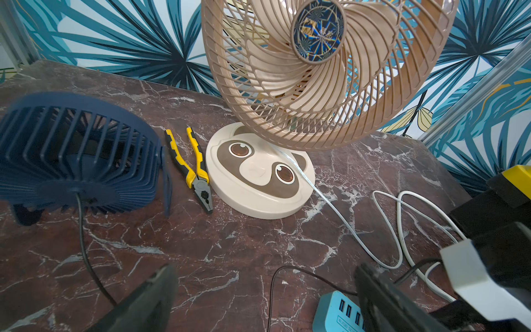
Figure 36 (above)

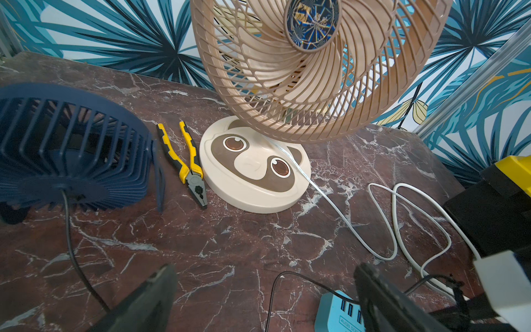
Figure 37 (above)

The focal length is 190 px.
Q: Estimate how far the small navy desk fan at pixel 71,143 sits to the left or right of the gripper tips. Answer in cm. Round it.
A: Left: 16 cm.
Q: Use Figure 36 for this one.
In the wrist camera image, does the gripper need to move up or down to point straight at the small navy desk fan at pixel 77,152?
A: Up.
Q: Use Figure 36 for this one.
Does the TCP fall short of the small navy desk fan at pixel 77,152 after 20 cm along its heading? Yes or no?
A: No.
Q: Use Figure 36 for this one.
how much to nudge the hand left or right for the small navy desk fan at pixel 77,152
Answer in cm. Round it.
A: Left: 16 cm.
